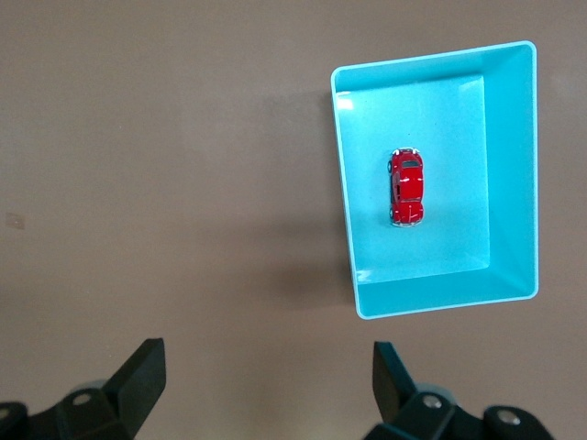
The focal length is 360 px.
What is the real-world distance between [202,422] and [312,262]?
34.6 cm

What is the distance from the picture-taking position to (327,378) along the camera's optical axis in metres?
0.59

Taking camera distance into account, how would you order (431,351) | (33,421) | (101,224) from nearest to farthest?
(33,421), (101,224), (431,351)

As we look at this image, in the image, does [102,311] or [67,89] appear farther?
[102,311]

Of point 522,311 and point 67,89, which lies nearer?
point 67,89

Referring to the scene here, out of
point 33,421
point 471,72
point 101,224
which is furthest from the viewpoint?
point 101,224

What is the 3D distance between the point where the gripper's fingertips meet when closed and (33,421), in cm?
8.9

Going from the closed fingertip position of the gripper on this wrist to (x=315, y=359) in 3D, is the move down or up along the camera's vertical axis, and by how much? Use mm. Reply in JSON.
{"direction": "down", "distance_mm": 171}

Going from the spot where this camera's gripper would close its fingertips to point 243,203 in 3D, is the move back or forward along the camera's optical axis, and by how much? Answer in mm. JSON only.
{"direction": "forward", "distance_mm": 377}

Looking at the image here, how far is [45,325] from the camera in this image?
0.58 m

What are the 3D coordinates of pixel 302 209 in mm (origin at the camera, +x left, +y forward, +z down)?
(-10, 542, -18)

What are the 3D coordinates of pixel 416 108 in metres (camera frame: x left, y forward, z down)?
(-0.176, 0.513, -0.164)

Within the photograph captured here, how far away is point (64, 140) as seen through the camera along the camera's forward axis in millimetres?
523

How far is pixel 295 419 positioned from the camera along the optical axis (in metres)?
0.61

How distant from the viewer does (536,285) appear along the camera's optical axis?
1.490 feet

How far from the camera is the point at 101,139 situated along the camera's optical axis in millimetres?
523

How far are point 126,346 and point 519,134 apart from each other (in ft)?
2.18

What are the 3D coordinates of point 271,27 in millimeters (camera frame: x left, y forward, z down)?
(33, 494, -271)

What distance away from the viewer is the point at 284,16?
0.49 metres

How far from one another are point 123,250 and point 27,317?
20.5cm

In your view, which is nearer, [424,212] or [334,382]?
[424,212]

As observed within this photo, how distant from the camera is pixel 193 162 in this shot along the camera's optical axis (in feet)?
1.74

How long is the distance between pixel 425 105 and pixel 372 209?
0.17 metres

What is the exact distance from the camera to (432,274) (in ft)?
1.84

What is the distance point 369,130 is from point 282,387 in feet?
1.45

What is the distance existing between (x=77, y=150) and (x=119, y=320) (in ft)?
0.90

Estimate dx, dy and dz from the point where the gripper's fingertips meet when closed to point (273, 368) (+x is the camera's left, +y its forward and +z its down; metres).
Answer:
(0.026, 0.429, 0.188)
